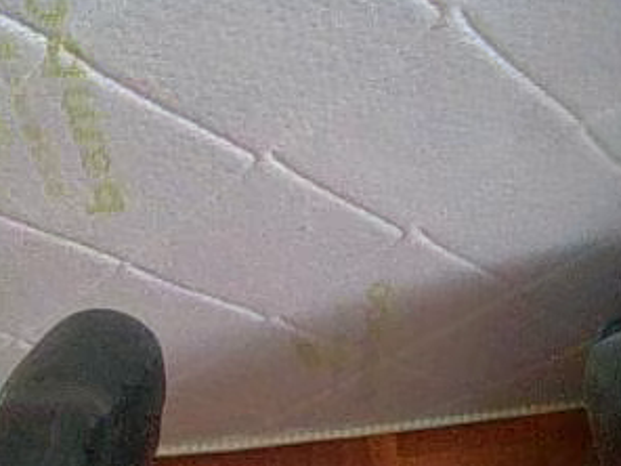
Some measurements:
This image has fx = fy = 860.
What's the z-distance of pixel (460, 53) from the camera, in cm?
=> approx. 38.8 centimeters
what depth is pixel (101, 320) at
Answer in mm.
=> approx. 98 millimeters
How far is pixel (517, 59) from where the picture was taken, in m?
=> approx. 0.397 meters
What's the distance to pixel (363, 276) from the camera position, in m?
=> approx. 0.528 meters
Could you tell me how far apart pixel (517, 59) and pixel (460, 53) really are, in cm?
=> approx. 2.9 centimeters
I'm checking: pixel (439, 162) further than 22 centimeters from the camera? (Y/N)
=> Y
